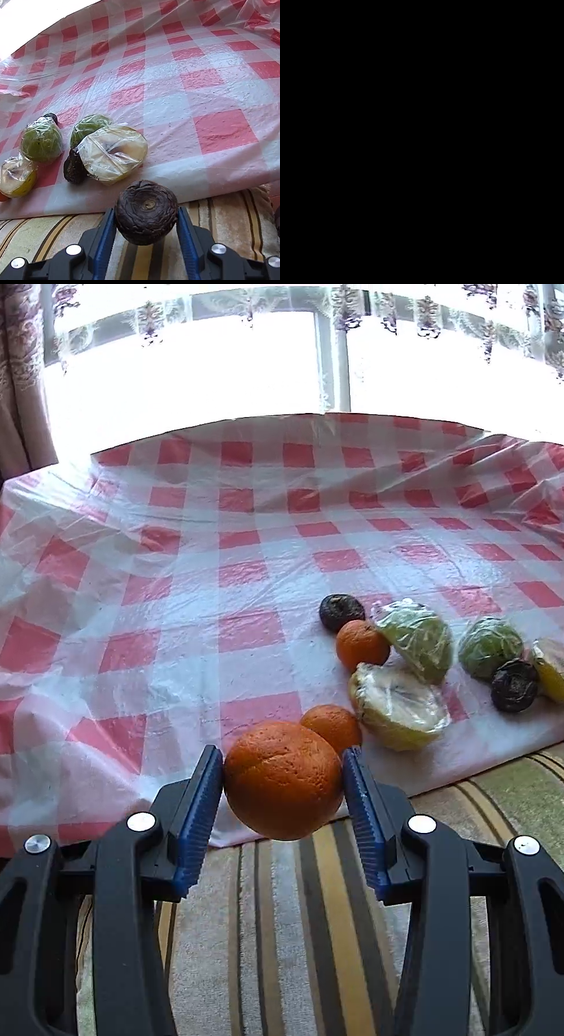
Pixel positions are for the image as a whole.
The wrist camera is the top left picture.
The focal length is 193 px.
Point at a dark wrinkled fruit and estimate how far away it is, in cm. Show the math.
Position in the image: (147, 212)
Opposite edges: (121, 233), (170, 190)
Size in the image = sqrt((170 - 121)**2 + (233 - 190)**2) = 65 px
Physical size ~ 4.1 cm
Distance = focal length * physical size / size in the image = 193 * 4.1 / 65 = 12.2 cm
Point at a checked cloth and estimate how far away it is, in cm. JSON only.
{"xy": [179, 85], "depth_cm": 25.2}
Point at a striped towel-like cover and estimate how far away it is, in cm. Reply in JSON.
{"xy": [148, 273], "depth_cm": 11.2}
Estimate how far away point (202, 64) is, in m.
0.273
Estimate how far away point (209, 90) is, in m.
0.226
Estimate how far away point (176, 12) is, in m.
0.424
